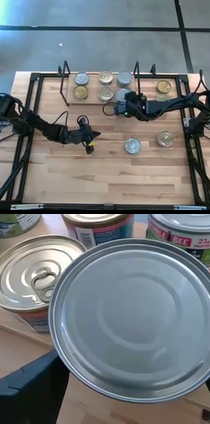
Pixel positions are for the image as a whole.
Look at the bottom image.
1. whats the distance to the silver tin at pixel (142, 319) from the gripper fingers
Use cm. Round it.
3
